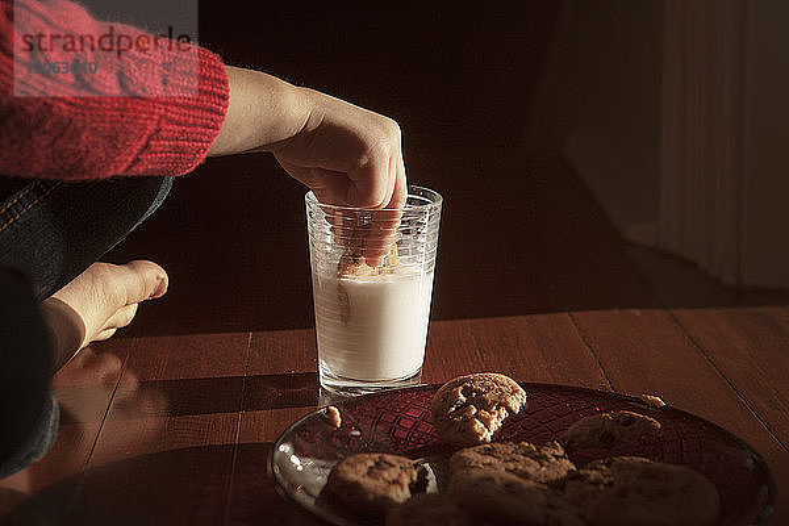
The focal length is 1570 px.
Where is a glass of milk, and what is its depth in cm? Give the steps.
Position in the image: (374, 291)
Edge pixels: (360, 393), (410, 186)
Apparent size = √((410 - 360)² + (393 - 186)²) = 213 px
Real size ≈ 12.8 cm
Depth = focal length × real size / apparent size = 1570 × 12.8 / 213 = 94.3 cm
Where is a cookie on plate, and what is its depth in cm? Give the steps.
Position in the image: (517, 460)
Edge pixels: (453, 455), (575, 467)
Apparent size = √((575 - 453)² + (467 - 455)²) = 123 px
Real size ≈ 6.2 cm
Depth = focal length × real size / apparent size = 1570 × 6.2 / 123 = 79.1 cm
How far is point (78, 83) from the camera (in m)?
0.78
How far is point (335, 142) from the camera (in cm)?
90.3
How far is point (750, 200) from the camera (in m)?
1.31
